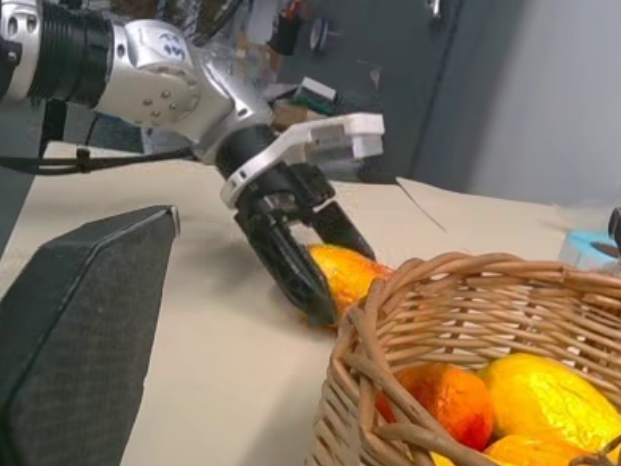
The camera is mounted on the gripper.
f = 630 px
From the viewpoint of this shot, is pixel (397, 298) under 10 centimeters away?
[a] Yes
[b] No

b

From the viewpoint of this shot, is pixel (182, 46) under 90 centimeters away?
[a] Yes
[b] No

a

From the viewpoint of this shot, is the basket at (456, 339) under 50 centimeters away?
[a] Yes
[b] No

a

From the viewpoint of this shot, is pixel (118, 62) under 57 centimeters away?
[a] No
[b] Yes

b

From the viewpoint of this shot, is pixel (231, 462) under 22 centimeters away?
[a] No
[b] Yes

a

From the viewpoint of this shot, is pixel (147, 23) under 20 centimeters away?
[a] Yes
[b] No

b

